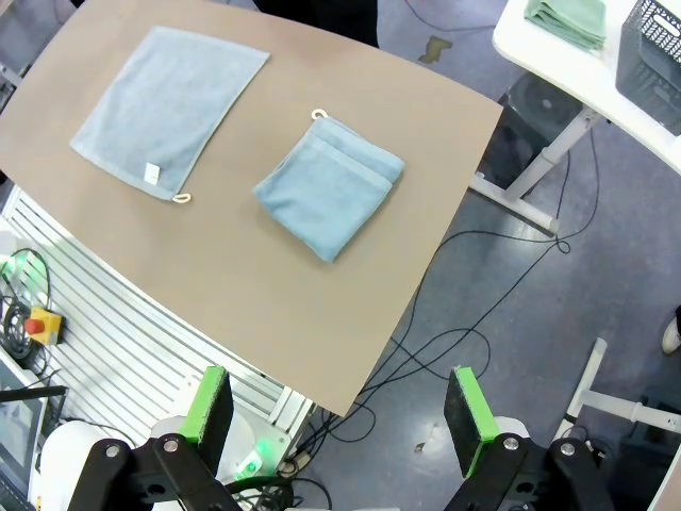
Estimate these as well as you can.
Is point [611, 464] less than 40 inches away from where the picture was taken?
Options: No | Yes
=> No
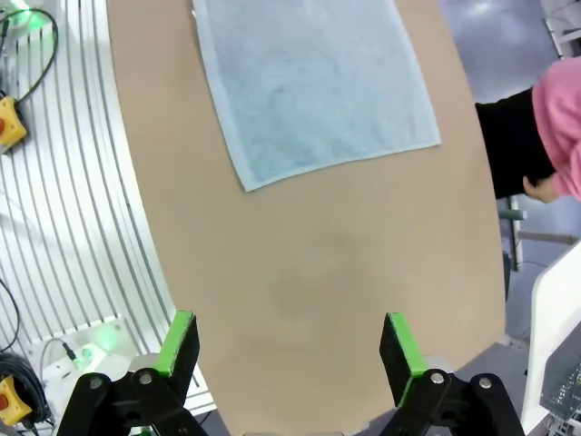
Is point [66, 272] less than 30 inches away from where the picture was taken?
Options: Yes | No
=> Yes
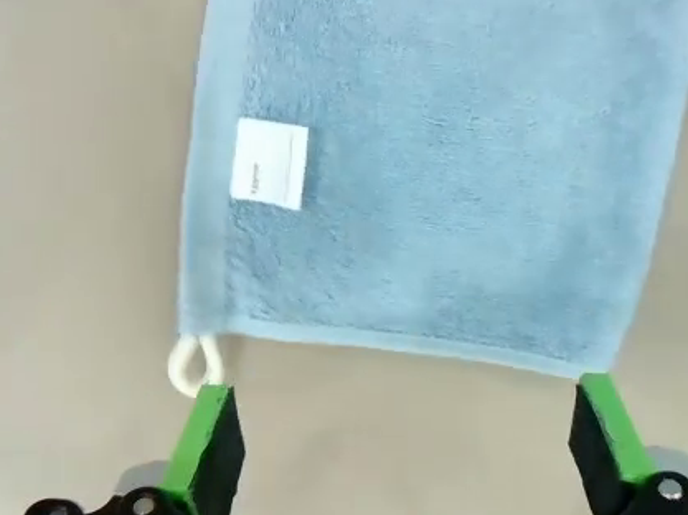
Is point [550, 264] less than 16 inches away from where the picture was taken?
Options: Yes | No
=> Yes
